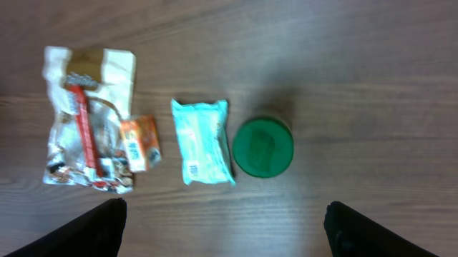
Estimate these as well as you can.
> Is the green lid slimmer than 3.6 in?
Yes
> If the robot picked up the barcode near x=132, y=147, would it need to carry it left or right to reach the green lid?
right
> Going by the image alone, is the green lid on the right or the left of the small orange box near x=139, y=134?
right
